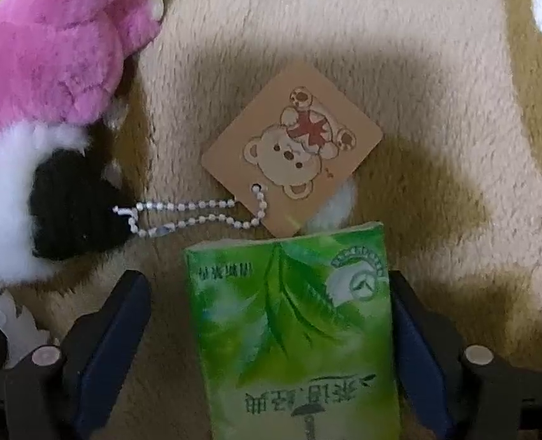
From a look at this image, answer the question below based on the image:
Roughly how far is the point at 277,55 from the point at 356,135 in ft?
0.14

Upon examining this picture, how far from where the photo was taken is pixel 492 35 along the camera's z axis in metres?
0.12

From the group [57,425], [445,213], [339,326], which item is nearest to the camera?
[57,425]

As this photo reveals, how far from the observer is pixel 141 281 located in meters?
0.11

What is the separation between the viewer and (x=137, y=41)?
0.427 feet

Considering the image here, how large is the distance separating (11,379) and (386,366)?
0.09 m

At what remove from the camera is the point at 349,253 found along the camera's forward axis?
97mm

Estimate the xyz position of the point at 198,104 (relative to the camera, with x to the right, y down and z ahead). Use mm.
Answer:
(-26, -41, 133)

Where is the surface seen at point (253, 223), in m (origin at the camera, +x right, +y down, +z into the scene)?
(-0.006, 0.001, 0.128)

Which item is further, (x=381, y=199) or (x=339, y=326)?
(x=381, y=199)

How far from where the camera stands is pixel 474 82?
12.1 centimetres

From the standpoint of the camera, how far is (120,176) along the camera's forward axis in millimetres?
135

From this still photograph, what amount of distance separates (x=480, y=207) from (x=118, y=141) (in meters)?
0.13

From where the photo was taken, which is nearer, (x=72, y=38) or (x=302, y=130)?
(x=72, y=38)

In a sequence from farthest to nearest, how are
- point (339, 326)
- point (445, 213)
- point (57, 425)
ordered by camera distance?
point (445, 213), point (339, 326), point (57, 425)

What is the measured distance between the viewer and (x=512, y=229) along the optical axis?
117 millimetres

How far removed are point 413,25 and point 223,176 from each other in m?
0.09

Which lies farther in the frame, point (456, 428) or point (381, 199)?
point (381, 199)

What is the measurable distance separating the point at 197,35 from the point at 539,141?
0.441ft

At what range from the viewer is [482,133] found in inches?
4.73

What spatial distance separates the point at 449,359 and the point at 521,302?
2.43 inches

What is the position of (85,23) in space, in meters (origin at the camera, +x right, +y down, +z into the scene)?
(-0.057, -0.058, 0.099)

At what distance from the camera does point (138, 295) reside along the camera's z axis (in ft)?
0.36
